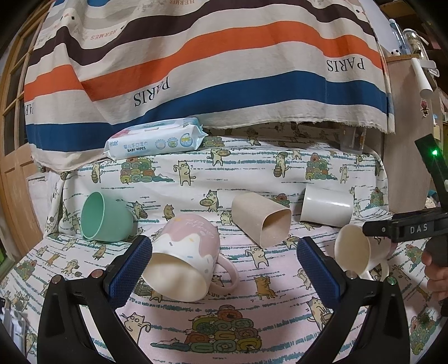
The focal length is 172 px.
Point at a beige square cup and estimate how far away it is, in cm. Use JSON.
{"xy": [261, 220], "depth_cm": 25.2}
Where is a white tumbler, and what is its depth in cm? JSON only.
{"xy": [325, 206], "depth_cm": 29.7}
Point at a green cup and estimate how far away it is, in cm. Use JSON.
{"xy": [105, 217], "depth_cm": 23.6}
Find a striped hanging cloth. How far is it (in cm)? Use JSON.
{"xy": [210, 61], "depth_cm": 30.6}
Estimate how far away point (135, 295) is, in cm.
16.5
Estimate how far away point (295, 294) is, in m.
0.17
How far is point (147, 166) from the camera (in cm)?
31.4
